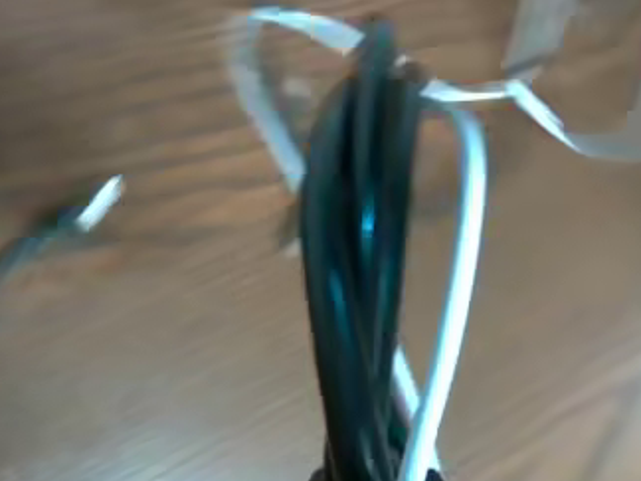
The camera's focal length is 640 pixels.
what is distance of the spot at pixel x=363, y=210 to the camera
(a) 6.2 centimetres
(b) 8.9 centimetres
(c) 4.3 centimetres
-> (b)
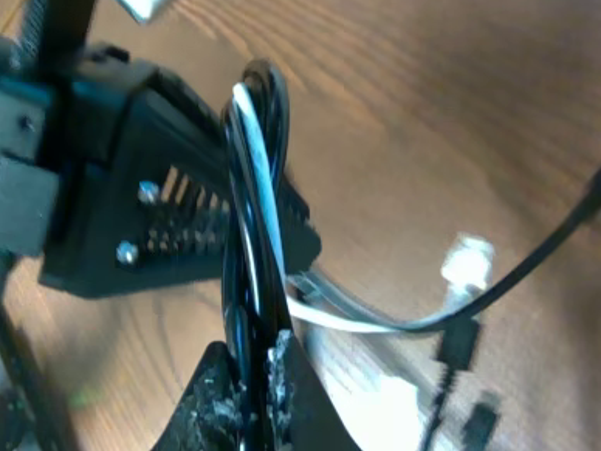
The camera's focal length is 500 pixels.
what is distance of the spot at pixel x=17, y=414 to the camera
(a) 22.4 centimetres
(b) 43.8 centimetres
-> (b)
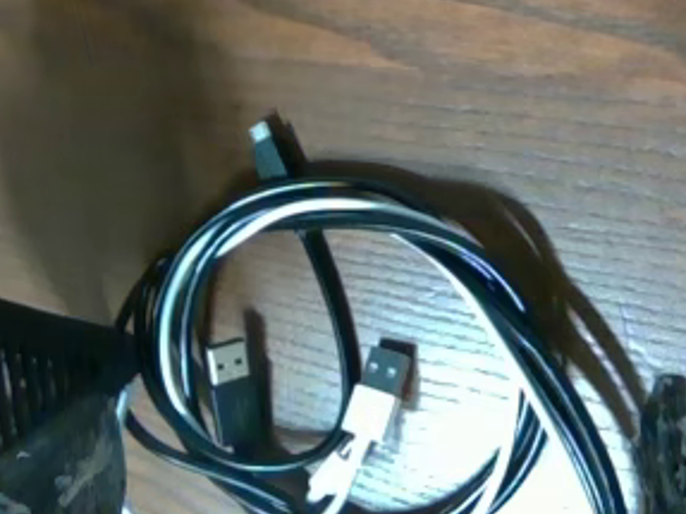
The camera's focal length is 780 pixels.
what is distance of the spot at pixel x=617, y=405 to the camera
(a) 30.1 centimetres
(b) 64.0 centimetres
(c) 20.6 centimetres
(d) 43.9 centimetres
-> (c)
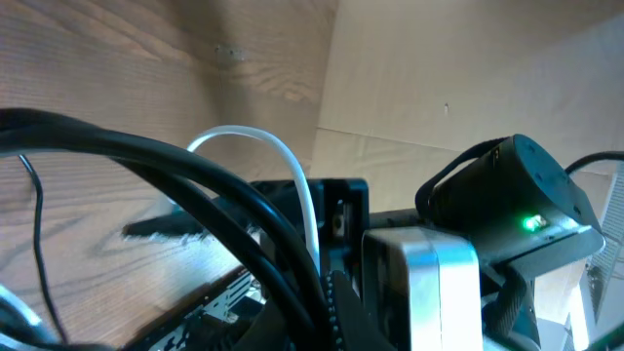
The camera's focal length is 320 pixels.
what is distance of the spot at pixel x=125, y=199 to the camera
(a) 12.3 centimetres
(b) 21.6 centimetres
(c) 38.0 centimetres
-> (c)
